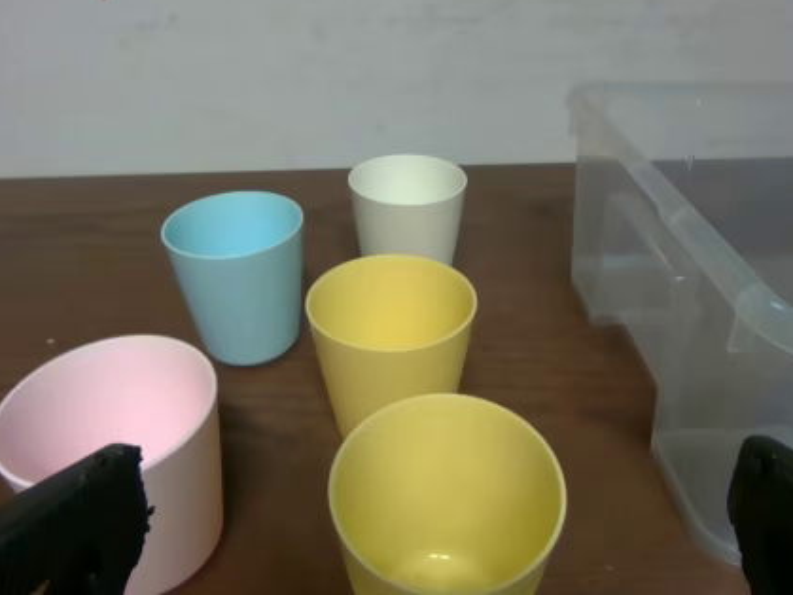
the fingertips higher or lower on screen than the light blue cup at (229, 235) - lower
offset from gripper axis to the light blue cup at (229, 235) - left: 11.6 centimetres, down: 7.8 centimetres
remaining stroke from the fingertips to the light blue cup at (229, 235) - 26.0 centimetres
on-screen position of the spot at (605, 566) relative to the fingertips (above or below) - below
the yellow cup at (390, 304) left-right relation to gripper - left
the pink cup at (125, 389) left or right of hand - left
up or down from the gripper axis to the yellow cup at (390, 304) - down
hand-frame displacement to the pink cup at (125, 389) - left: 12.6 centimetres, down: 9.2 centimetres, forward: 13.6 centimetres
